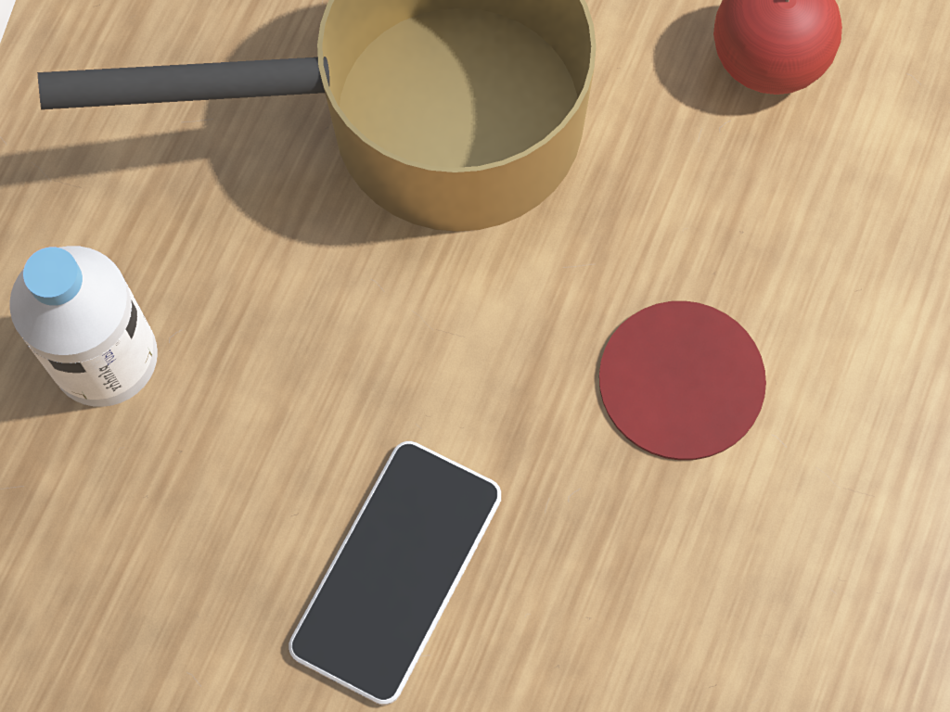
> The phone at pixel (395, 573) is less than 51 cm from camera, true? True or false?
False
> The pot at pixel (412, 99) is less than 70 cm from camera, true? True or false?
False
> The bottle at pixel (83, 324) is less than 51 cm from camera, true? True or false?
False
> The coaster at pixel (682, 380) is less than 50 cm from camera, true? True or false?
False
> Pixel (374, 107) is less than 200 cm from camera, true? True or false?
True
